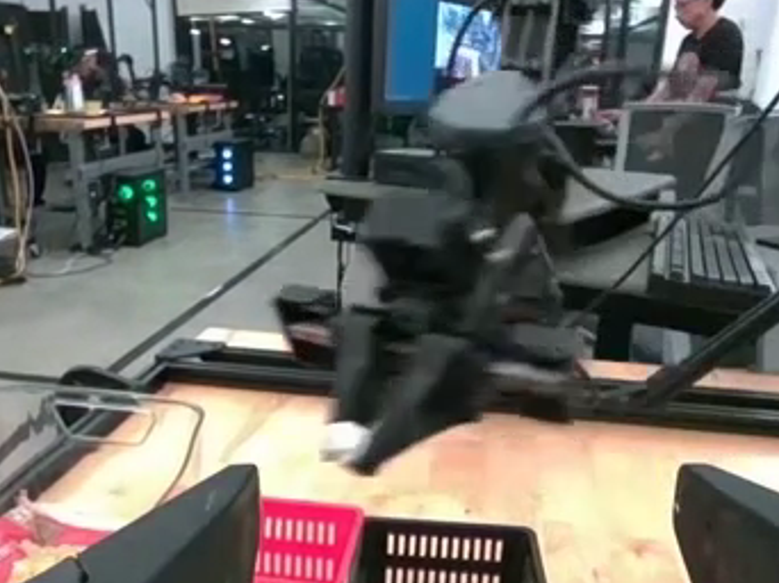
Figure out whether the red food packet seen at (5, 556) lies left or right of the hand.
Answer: Left.
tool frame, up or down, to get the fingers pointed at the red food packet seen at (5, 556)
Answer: Down.
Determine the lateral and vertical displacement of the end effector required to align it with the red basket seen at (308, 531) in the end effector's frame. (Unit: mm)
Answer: Left: 70 millimetres, down: 215 millimetres.
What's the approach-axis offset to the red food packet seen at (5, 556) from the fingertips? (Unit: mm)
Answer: 279 millimetres.
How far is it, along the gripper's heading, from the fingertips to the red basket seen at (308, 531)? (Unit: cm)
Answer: 32.0 centimetres.
